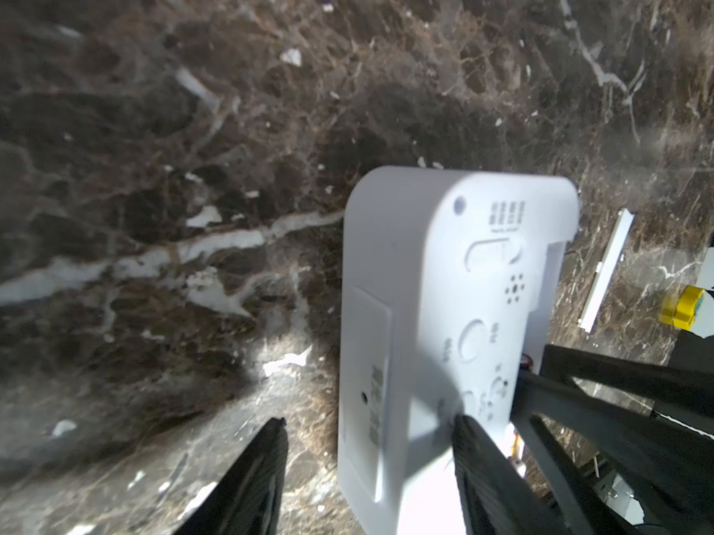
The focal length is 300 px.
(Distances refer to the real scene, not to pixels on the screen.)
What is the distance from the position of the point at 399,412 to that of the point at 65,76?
0.111 meters

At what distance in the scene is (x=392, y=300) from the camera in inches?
3.29

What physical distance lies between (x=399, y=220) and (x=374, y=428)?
0.063m

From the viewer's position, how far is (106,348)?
83 millimetres

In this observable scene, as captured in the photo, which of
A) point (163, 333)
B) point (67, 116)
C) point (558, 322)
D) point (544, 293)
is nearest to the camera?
point (67, 116)

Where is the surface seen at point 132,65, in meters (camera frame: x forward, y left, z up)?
(0.072, 0.053, 0.045)

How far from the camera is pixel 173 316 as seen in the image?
90mm

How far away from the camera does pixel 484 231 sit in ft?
0.260

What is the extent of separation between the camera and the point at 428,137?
4.72 inches

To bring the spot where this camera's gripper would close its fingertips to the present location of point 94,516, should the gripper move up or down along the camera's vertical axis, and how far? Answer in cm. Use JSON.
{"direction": "down", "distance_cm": 2.1}

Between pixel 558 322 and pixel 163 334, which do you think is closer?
pixel 163 334

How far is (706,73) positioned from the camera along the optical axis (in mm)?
260

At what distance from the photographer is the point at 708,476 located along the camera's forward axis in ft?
0.224

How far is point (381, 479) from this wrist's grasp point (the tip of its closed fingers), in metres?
0.017

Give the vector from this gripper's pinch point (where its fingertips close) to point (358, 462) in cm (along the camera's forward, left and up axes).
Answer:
(1.5, 0.2, -1.9)

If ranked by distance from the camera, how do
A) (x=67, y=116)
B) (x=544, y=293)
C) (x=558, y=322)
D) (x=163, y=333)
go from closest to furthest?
(x=67, y=116), (x=163, y=333), (x=544, y=293), (x=558, y=322)

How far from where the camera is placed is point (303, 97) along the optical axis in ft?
0.303

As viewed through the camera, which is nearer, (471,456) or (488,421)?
(471,456)

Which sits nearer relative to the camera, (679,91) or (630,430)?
(630,430)

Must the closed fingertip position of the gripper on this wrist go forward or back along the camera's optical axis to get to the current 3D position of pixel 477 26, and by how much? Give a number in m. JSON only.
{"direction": "forward", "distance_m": 0.023}

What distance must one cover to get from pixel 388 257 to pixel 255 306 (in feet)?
0.159

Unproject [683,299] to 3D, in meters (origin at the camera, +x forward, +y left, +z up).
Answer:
(0.396, -0.444, -0.041)

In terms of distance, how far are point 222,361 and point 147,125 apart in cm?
6.7

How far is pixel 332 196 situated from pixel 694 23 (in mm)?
336

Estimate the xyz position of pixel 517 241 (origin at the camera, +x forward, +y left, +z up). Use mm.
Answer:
(88, -48, 7)

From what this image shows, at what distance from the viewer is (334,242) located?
0.362 ft

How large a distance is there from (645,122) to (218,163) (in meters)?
0.300
